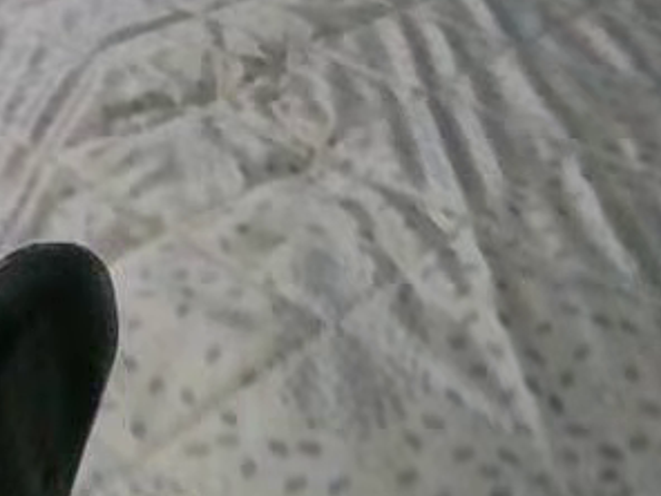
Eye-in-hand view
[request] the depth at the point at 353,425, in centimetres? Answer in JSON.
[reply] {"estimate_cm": 31.8}
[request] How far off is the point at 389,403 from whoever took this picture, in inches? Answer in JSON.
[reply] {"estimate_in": 12.9}
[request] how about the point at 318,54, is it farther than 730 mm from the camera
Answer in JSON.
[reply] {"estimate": false}
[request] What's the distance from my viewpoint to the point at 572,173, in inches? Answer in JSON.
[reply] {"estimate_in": 17.8}
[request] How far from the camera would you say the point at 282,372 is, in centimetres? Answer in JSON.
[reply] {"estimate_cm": 34.0}
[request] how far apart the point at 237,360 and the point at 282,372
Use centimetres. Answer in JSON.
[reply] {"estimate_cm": 1.8}
